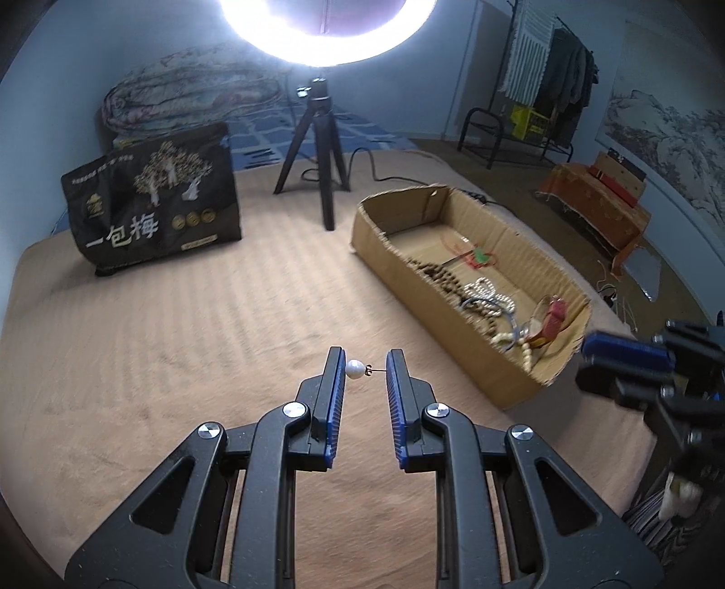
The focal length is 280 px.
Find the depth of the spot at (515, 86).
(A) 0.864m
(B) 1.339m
(B)
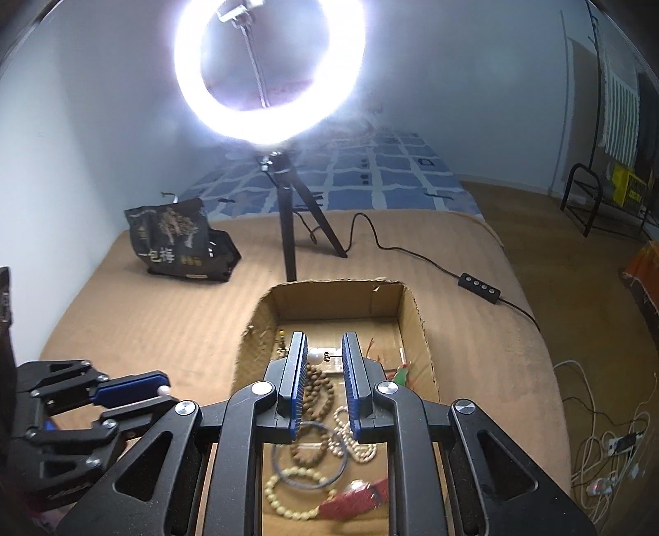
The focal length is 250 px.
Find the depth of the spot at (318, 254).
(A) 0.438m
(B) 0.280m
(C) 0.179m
(A)
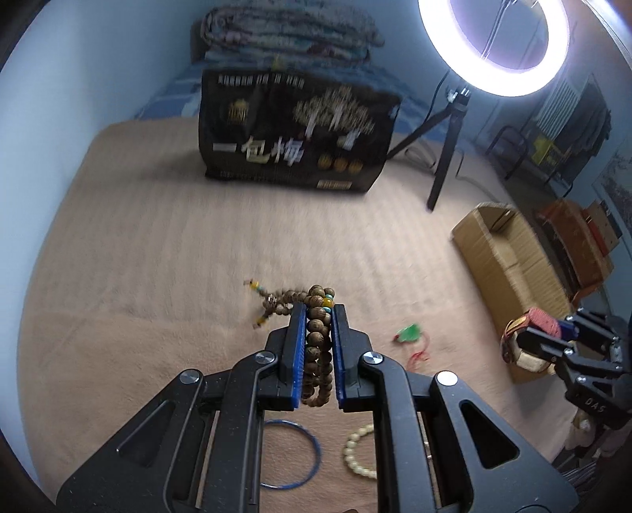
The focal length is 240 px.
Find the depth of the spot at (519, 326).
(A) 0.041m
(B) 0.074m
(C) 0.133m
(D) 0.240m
(C)
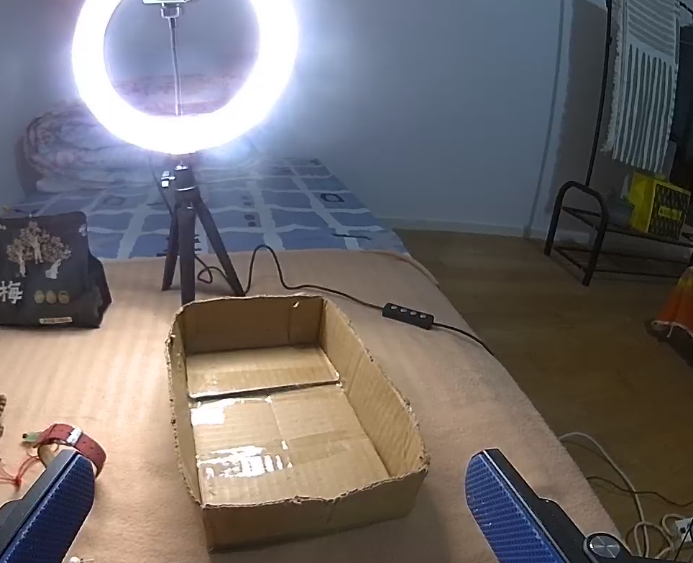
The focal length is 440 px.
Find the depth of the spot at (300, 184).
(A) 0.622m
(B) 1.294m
(B)
